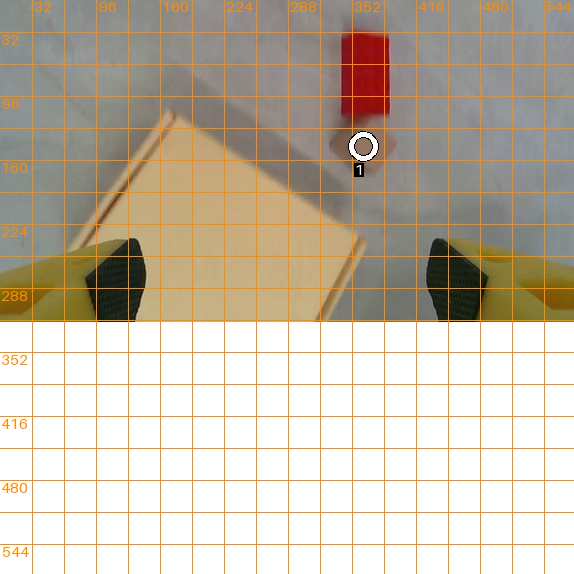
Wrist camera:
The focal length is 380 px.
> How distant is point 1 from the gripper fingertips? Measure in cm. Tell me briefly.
Close to 18.2 cm.
